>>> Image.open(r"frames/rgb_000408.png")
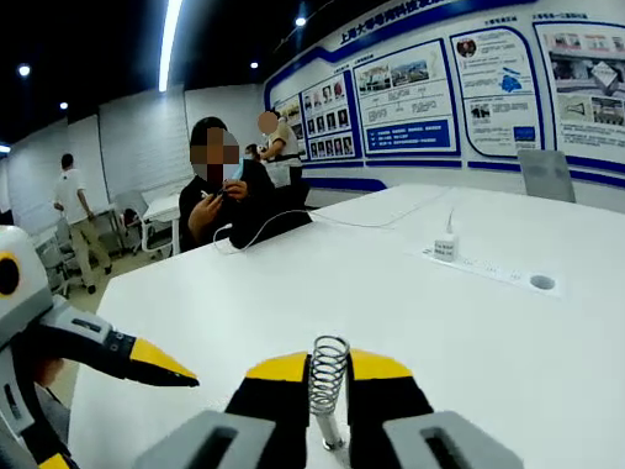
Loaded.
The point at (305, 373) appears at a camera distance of 0.08 m.
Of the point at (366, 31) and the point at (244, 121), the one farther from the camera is the point at (244, 121).
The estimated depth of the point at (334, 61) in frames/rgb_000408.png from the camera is 2.67 m.
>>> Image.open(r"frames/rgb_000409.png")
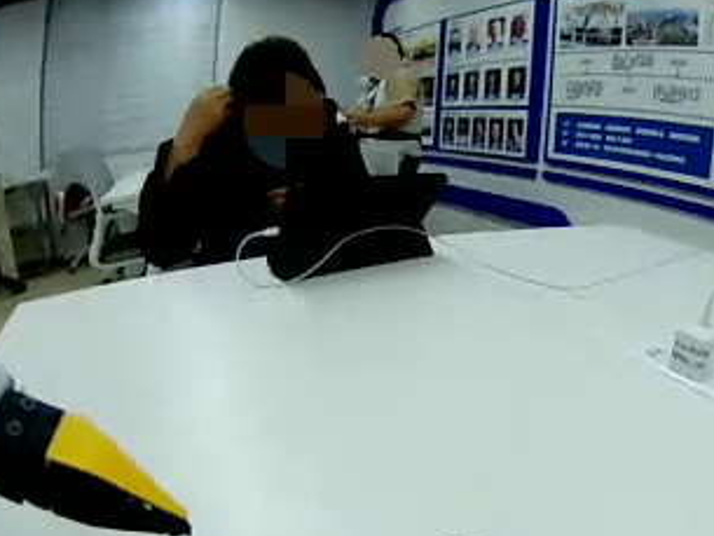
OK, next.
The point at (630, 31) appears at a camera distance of 2.02 m.
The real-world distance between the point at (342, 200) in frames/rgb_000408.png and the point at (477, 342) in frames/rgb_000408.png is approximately 3.38 m.
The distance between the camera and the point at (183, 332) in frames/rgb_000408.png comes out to 0.31 m.
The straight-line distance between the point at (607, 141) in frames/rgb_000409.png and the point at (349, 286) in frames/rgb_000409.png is 2.27 m.
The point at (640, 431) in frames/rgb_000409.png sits 0.27 m from the camera.
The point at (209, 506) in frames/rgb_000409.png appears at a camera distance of 0.22 m.
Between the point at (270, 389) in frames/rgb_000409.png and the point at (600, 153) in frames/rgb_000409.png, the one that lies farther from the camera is the point at (600, 153) in frames/rgb_000409.png.
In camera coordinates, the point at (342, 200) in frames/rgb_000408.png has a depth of 3.53 m.
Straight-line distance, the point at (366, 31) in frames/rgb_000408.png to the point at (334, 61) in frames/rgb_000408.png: 0.63 m.
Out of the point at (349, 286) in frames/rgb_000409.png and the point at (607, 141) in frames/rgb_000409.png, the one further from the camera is the point at (607, 141) in frames/rgb_000409.png.
